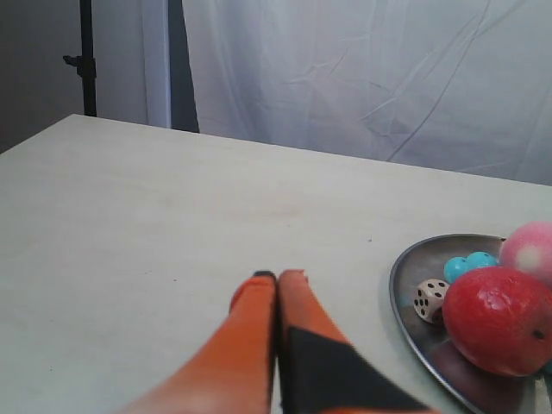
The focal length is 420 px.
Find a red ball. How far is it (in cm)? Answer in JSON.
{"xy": [496, 319], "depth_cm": 30.9}
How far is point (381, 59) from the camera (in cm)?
72.3
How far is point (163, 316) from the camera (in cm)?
35.9
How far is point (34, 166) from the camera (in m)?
0.564
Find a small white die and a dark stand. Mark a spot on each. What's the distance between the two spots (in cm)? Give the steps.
Small white die: at (428, 299), depth ≈ 37.3 cm
Dark stand: at (84, 61), depth ≈ 80.3 cm
Gap in the image plane ≈ 59.2 cm
Depth gap = 80.3 − 37.3 = 43.0 cm
Total distance = √(gap in the image plane² + depth gap²) = √(59.2² + 43.0²) = 73.2 cm
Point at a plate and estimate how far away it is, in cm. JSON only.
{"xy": [410, 293], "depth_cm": 40.6}
